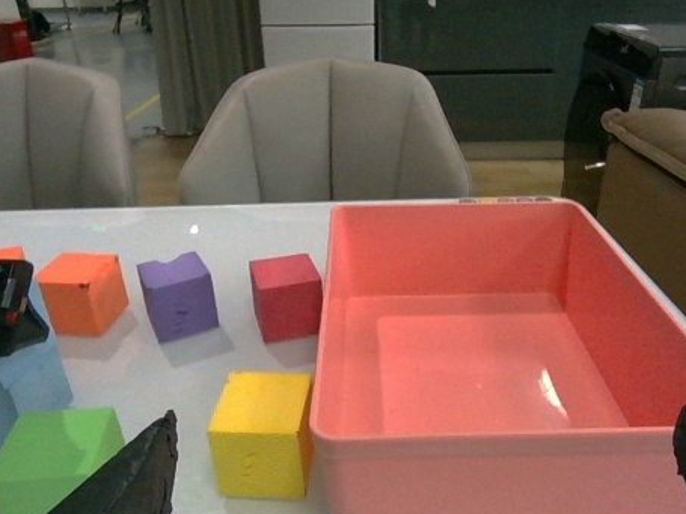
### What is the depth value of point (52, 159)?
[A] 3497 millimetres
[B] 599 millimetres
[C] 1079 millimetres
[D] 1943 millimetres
C

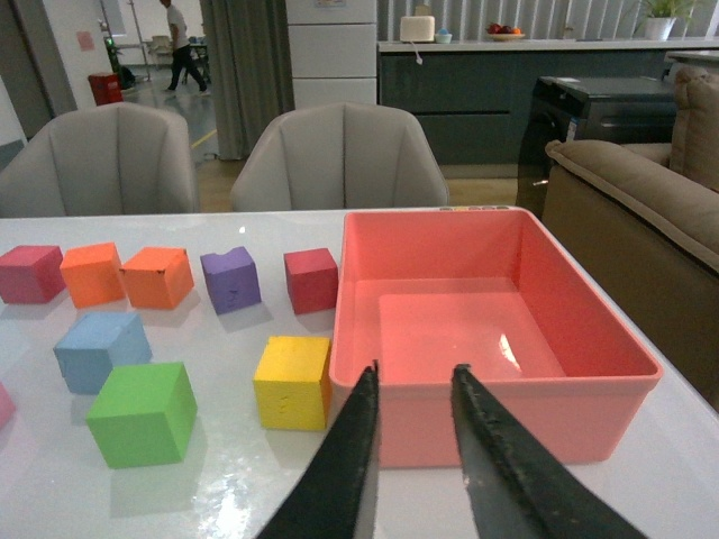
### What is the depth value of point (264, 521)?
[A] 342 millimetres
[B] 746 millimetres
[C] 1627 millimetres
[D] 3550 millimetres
A

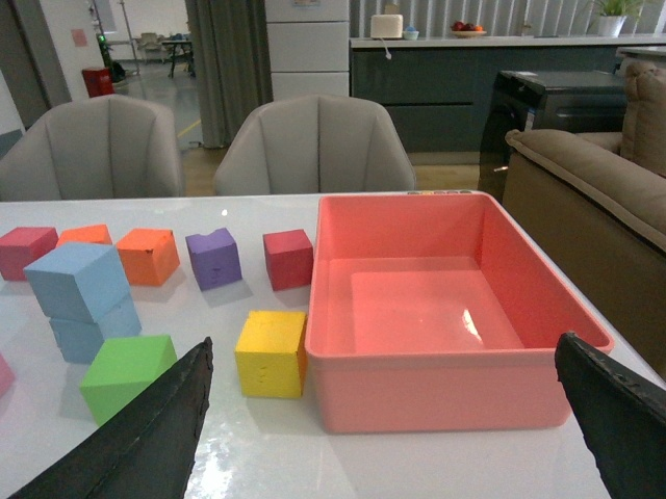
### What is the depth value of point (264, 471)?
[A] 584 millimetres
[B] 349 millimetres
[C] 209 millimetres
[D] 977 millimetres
B

